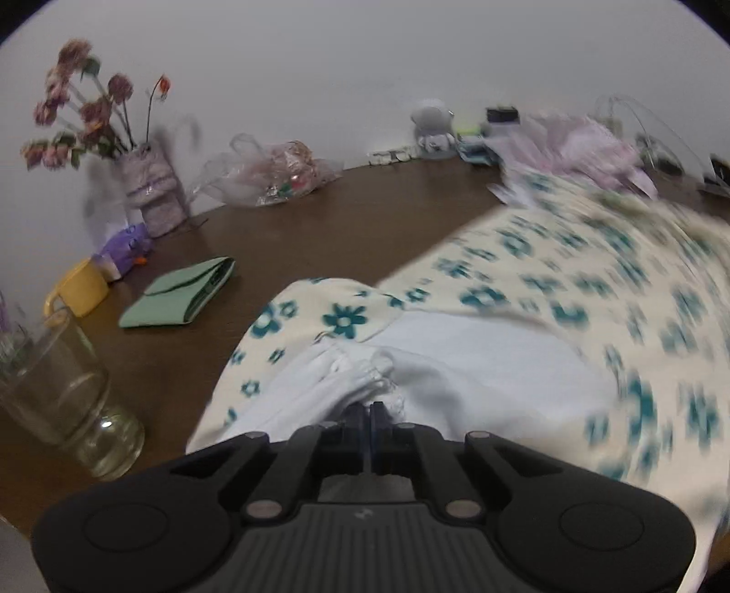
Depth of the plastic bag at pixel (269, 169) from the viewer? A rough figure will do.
That's 57 cm.

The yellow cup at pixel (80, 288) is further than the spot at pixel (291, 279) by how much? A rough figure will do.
Close to 10 cm.

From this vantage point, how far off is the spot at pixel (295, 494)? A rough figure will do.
Its depth is about 7 cm.

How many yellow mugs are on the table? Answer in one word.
One

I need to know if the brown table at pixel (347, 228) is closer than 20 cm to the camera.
no

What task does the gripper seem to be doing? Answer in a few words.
Handling a white cloth

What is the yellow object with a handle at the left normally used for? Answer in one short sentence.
It is normally used for drinking.

